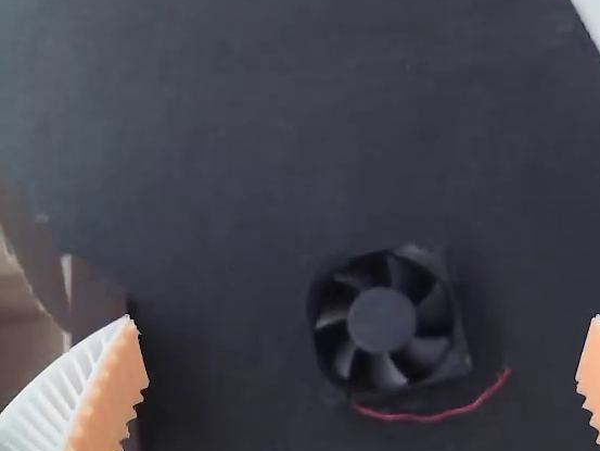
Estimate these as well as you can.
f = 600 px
(1) Distance of the fan from the lens?
Solution: The camera is 36.7 cm from the fan.
(2) width of the fan?
Solution: Looks like 9.1 cm.
